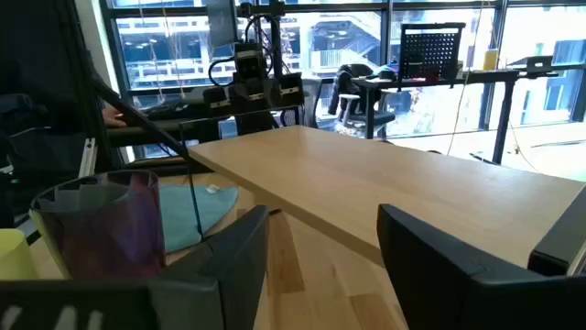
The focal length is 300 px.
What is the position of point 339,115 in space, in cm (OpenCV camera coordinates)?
(51.8, -64.1, 384.4)

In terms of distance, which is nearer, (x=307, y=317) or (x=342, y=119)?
(x=307, y=317)

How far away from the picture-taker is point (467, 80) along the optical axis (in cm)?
258.6

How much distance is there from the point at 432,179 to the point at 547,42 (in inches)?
199.23

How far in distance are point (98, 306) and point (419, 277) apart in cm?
7.0

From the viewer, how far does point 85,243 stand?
218mm

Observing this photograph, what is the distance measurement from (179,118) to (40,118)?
50.7 cm

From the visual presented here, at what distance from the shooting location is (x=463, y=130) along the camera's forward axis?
12.944 feet

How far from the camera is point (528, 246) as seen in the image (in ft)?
0.56

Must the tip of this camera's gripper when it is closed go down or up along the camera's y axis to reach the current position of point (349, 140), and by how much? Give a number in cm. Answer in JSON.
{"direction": "up", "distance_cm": 5.3}

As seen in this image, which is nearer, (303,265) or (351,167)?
(351,167)

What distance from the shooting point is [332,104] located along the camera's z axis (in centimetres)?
377.8

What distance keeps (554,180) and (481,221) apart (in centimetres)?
12.4

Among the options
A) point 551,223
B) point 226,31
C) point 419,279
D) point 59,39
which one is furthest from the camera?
point 226,31

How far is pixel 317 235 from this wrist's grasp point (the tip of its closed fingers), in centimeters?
36.2

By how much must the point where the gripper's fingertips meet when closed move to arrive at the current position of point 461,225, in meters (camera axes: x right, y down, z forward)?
(0.097, 0.021, 0.086)

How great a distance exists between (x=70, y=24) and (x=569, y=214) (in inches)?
32.92

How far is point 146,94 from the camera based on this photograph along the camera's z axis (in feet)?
12.12

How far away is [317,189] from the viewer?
257 millimetres

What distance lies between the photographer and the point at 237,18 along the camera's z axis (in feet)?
3.71

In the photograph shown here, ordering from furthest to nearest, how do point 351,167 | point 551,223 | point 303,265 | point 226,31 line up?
1. point 226,31
2. point 303,265
3. point 351,167
4. point 551,223

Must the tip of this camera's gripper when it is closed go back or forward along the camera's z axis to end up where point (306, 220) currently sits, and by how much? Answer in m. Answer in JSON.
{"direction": "forward", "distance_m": 0.114}

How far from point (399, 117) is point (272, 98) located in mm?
3612

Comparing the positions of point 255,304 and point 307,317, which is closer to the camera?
point 255,304

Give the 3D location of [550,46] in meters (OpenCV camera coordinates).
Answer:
(3.329, -1.579, 3.892)

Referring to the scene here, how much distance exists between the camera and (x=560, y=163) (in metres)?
3.16

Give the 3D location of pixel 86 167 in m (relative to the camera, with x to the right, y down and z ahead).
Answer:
(-0.481, 0.004, 0.664)
